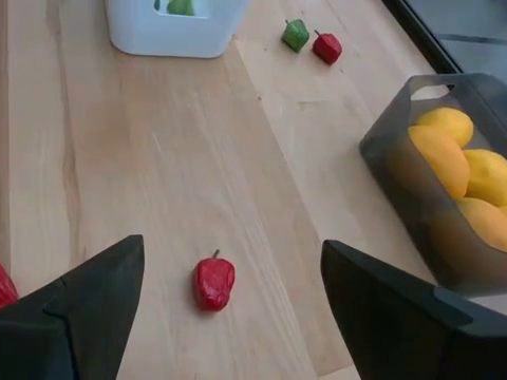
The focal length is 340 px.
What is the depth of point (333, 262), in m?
0.10
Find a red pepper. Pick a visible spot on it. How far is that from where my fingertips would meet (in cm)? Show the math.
Where the fingertips would meet: at (237, 250), depth ≈ 10.9 cm
Red pepper: at (216, 282), depth ≈ 23.0 cm
Forward = object depth - fingertip depth = 23.0 - 10.9 = 12.1 cm
Right of the fingertips ≈ -0.3 cm
Down from the fingertips ≈ 4.2 cm
Straight-line distance = √(forward² + right² + down²) = √(12.1² + (-0.3)² + 4.2²) = 12.8 cm
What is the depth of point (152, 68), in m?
0.34
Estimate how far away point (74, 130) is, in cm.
28.6
